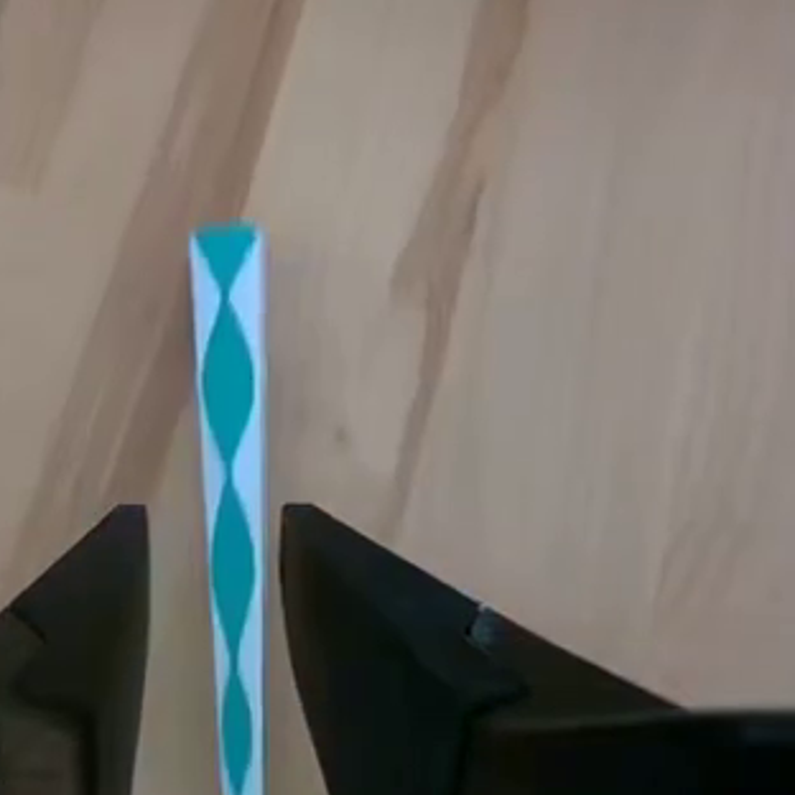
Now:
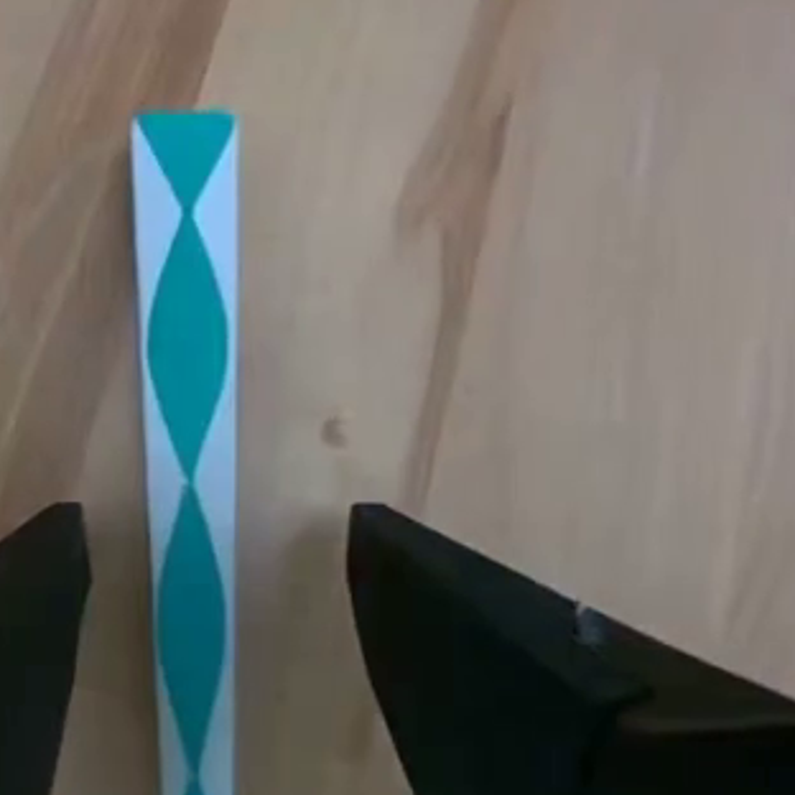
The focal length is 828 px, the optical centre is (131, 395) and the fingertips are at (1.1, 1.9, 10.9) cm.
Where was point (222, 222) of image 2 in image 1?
[251, 300]
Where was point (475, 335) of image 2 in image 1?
[446, 368]
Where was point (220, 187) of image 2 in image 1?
[251, 275]
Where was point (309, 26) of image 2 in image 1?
[319, 158]
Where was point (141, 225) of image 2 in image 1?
[196, 304]
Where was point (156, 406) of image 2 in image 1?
[207, 427]
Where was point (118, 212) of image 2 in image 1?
[184, 295]
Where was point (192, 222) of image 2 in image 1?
[228, 301]
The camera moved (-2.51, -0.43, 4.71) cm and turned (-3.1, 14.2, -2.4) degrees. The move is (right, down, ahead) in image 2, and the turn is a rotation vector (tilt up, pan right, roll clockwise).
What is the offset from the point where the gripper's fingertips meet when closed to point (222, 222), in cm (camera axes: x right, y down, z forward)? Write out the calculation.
Match in image 1: (251, 300)
Lens distortion: small
Without the rotation = (251, 300) rotated by (3.1, -14.2, 2.4) degrees = (50, 256)
Parallax in x = 50 − 222 = -172 px
Pixels from centre = 50 − 131 = -81 px
Depth = (focal length × move right − pixels from centre × move ahead) / parallax = (828 × (-2.51) − (-81) × 4.71) / (-172) = (-2078.28 − (-381.51)) / (-172) = -1696.77 / (-172) = 9.9 cm
Right of the camera = (x − centre x) × depth / focal length = (222 − 131) × 9.9 / 828 = 1.1 cm
Down from the camera = (y − centre y) × depth / focal length = (222 − 395) × 9.9 / 828 = -2.1 cm
Offset = (right, down, depth) − fingertips = (1.1, -2.1, 9.9) − (1.1, 1.9, 10.9) = (0.0, -4.0, -1.0) cm
Between the fingers? no
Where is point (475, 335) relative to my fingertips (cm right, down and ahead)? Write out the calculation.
Match in image 1: (446, 368)
Lens distortion: small
Without the rotation = (446, 368) rotated by (3.1, -14.2, 2.4) degrees = (229, 334)
Parallax in x = 229 − 475 = -246 px
Pixels from centre = 229 − 131 = 98 px
Depth = (focal length × move right − pixels from centre × move ahead) / parallax = (828 × (-2.51) − 98 × 4.71) / (-246) = (-2078.28 − 461.58) / (-246) = -2539.86 / (-246) = 10.3 cm
Right of the camera = (x − centre x) × depth / focal length = (475 − 131) × 10.3 / 828 = 4.3 cm
Down from the camera = (y − centre y) × depth / focal length = (335 − 395) × 10.3 / 828 = -0.7 cm
Offset = (right, down, depth) − fingertips = (4.3, -0.7, 10.3) − (1.1, 1.9, 10.9) = (3.2, -2.6, -0.6) cm
Between the fingers? no
